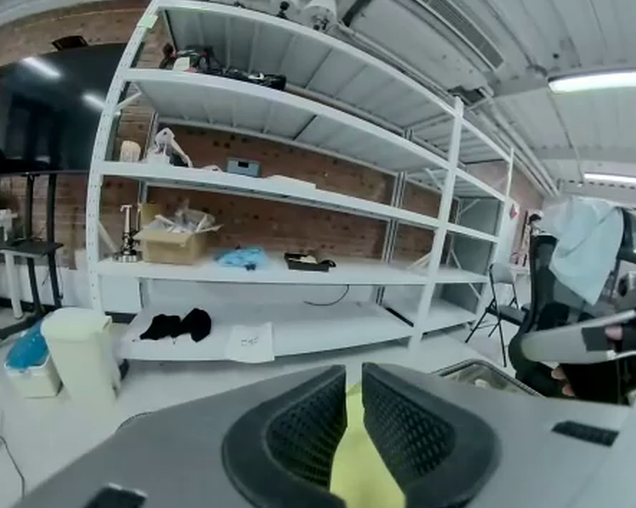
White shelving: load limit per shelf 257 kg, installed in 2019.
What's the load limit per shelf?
Each shelf's load limit is 257 kg.
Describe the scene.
A room with a brick wall holds large white shelves with a cardboard box, a blue cloth and other odds and ends on them. A black gripper holds something yellow-green over a grey surface in front. There's a big screen on the left, and chairs and part of a person on the right.
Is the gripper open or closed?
The gripper looks nearly closed, with its jaws close together around something yellow-green.
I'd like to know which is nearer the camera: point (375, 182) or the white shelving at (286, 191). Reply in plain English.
The white shelving at (286, 191) is nearer.
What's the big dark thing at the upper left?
A large black screen
